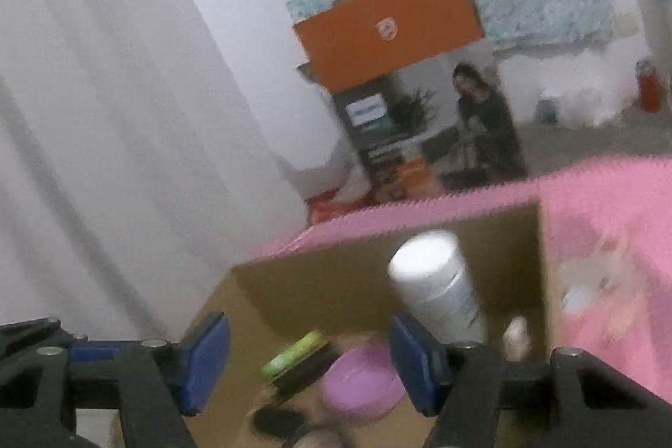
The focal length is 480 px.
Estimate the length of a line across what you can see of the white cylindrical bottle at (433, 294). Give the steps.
Physical span ≈ 5.4 cm
Opposite edges: (403, 305), (471, 281)
Span in pixels = √((471 - 403)² + (305 - 281)²) = 72 px
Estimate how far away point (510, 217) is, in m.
0.34
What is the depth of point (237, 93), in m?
1.49
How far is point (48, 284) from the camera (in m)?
1.10
